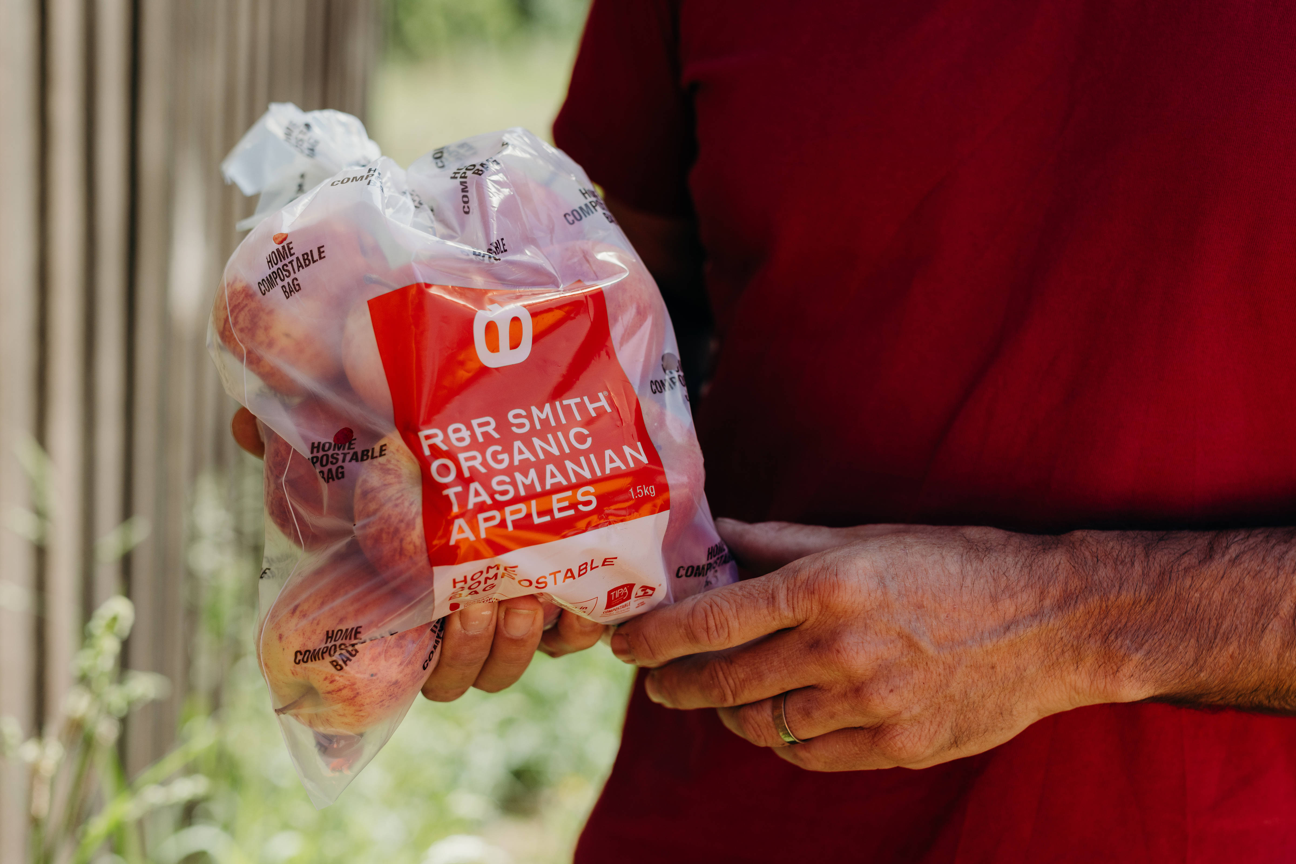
Of the red apple at (298, 298) and pixel (790, 316), the one farther from the camera is pixel (790, 316).
Measured from the camera, the bag of apples at (442, 415) is 394 mm away.
Pixel (1070, 275) is at a depth of 444 mm.
Measured from the camera, pixel (544, 246) is 435 mm away.
